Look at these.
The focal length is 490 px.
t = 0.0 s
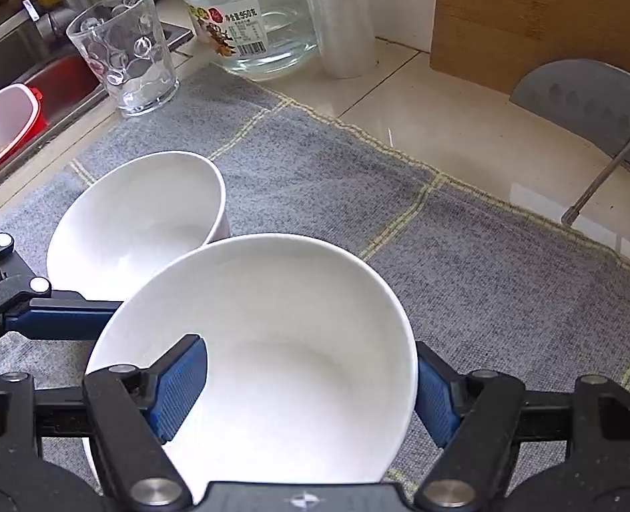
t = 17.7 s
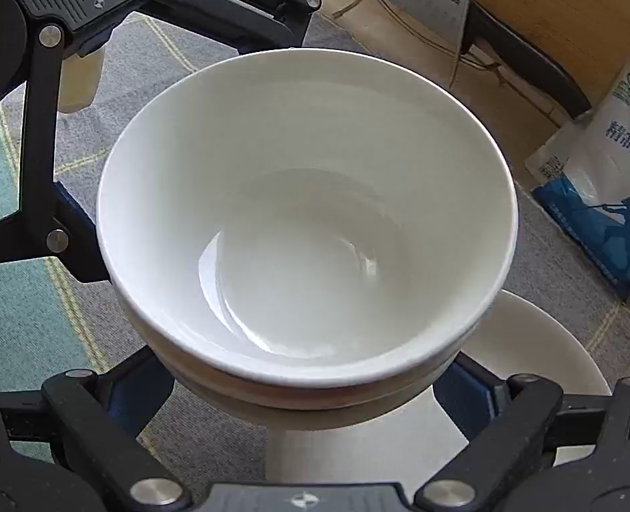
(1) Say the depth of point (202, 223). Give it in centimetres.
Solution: roughly 14.6cm
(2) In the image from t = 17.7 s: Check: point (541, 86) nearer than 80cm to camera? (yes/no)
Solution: yes
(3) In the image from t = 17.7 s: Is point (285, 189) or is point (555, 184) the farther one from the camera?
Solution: point (555, 184)
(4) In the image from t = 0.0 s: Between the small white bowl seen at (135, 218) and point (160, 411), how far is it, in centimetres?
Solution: roughly 21.6cm
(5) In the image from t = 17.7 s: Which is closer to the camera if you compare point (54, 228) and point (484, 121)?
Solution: point (54, 228)
